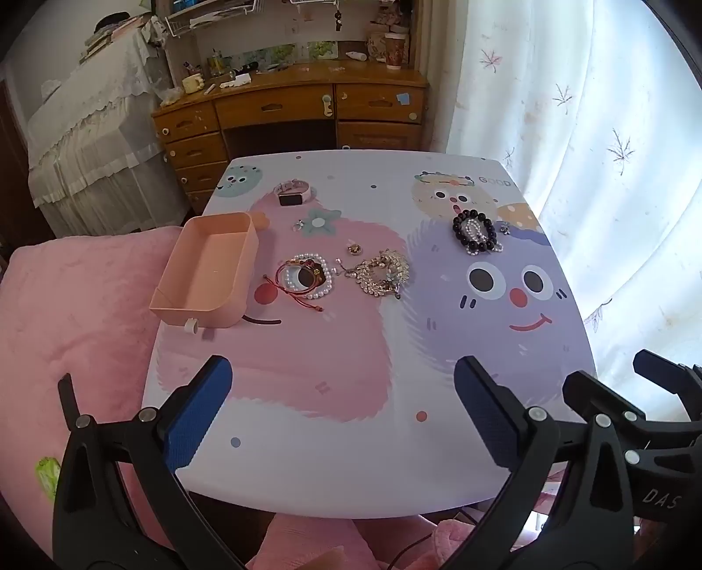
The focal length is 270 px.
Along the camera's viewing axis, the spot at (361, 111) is 92.8 cm out.
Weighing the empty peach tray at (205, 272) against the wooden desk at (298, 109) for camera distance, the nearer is the empty peach tray.
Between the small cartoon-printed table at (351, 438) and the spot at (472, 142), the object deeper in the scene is the spot at (472, 142).
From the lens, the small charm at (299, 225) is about 43.7 cm away.
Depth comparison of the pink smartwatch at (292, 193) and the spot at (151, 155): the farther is the spot at (151, 155).
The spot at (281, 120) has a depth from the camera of 96.7 cm.
